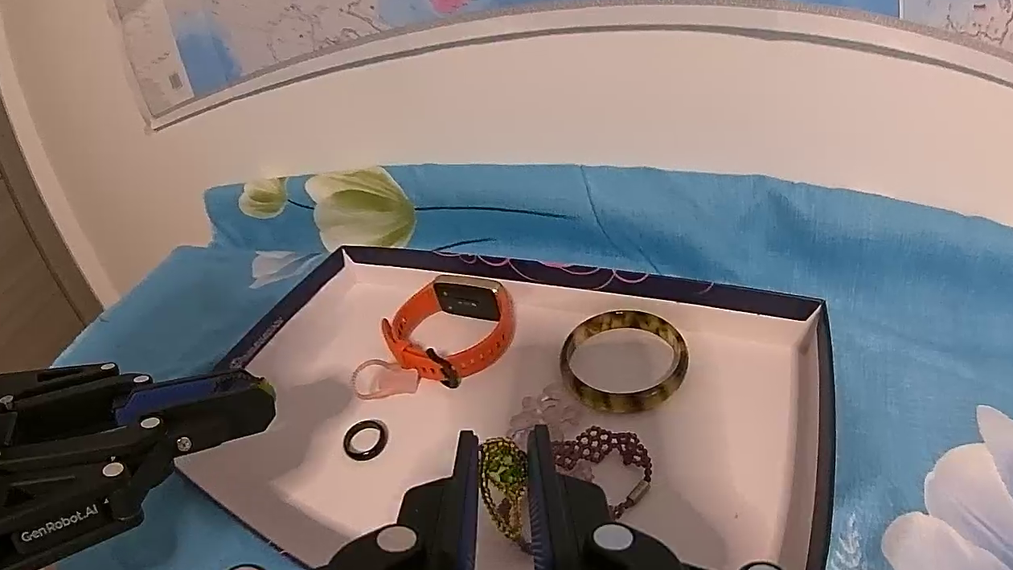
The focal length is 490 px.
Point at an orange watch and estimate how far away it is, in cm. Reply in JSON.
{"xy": [457, 295], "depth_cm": 27.5}
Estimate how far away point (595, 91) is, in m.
0.283
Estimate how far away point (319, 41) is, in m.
0.336
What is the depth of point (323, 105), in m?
0.380
